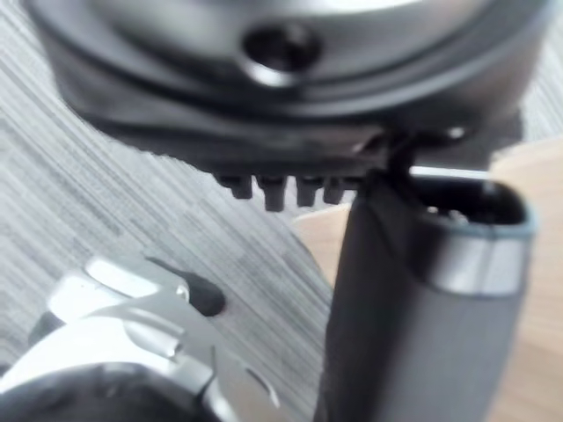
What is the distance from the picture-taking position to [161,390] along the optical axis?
0.247ft

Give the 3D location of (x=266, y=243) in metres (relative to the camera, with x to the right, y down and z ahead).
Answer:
(-0.066, 0.036, 0.632)

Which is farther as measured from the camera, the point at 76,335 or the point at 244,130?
the point at 76,335

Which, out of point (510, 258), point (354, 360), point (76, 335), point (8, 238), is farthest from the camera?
point (8, 238)

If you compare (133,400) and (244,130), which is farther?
(133,400)

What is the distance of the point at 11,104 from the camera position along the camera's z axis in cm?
47.0

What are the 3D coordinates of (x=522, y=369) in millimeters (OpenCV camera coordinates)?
(239, 147, 270)

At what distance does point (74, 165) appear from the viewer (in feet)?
1.665

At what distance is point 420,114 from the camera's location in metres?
0.049

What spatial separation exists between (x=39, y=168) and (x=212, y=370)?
2.042 ft

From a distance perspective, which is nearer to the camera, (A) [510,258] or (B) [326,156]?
(A) [510,258]

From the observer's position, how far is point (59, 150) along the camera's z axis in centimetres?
49.9

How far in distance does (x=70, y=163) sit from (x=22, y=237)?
0.161 m

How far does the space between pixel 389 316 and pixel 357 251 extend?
20 mm

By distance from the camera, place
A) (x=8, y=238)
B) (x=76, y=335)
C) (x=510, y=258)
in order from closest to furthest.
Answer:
(x=510, y=258) < (x=76, y=335) < (x=8, y=238)

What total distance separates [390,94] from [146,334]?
10.0cm

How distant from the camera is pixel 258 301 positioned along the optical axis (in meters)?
0.616

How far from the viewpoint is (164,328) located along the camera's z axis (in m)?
0.099

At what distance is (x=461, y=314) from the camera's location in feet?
0.140

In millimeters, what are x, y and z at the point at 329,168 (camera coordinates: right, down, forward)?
(10, -17, 72)

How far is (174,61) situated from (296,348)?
2.219 ft

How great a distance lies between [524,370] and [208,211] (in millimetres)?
570

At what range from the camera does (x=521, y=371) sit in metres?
0.271
